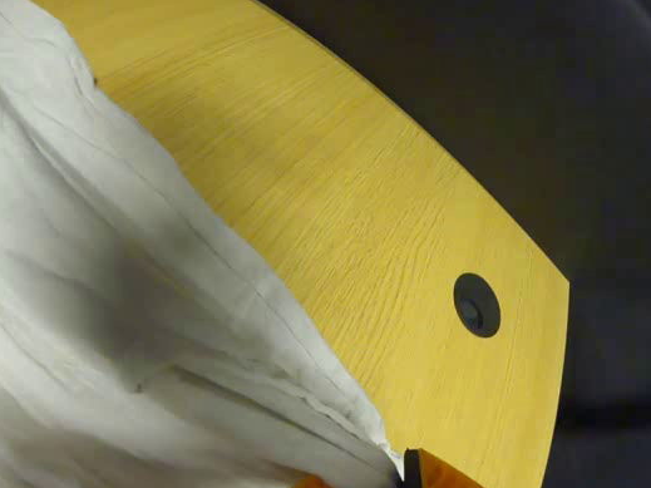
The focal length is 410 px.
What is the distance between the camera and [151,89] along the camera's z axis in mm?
189

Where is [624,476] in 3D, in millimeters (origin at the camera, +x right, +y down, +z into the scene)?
(371, 330, 321)

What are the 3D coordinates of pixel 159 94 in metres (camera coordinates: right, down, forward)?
(-0.091, -0.092, 0.191)

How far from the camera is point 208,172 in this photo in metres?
0.188

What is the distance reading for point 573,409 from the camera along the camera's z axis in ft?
1.369

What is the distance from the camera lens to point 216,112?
0.206 meters

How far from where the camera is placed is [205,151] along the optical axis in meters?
0.191

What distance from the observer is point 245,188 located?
0.640 ft

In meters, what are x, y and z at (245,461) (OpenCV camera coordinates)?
(-0.034, 0.094, 0.133)

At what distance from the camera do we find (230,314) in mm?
155

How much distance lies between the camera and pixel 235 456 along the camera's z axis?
13.4cm

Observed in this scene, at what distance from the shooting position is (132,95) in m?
0.183
